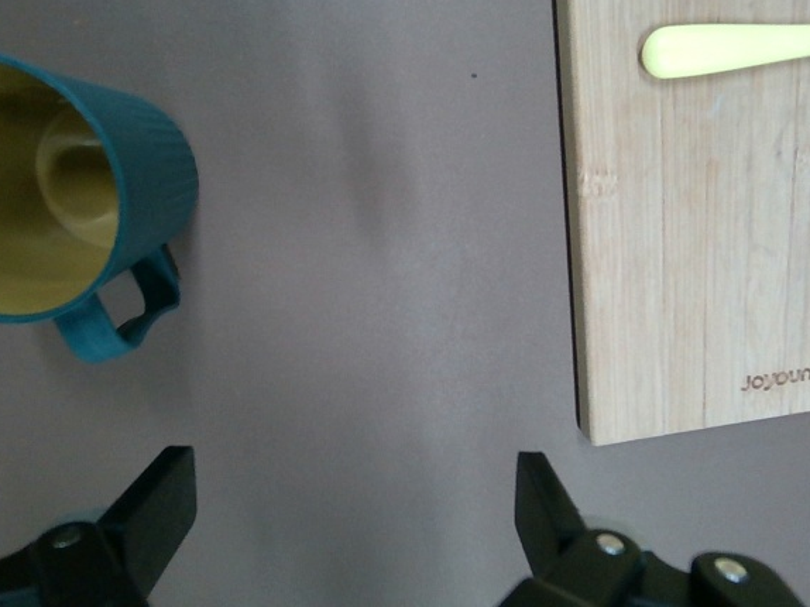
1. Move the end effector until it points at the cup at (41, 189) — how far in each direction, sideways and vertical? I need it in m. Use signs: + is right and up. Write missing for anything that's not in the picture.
(-0.151, 0.093)
